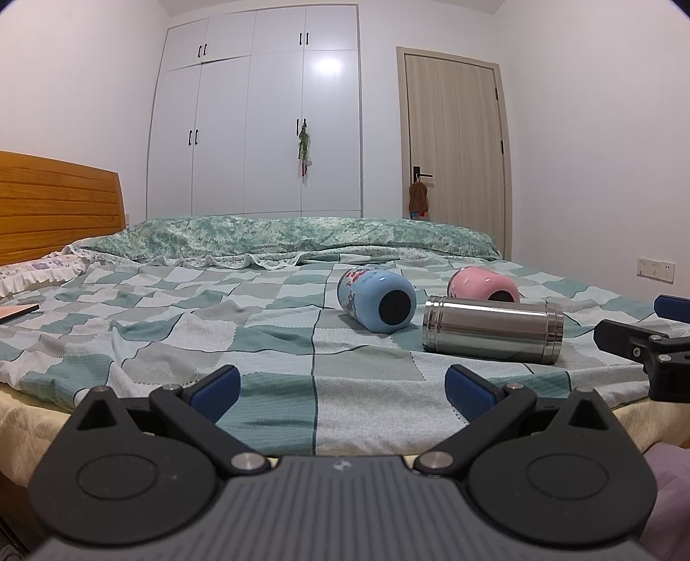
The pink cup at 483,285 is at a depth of 39.6 centimeters.
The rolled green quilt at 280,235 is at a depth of 117.4 centimeters.
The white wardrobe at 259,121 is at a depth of 212.5 centimeters.
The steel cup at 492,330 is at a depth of 29.6 centimeters.
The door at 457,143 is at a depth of 221.5 centimeters.
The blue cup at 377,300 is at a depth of 39.3 centimeters.
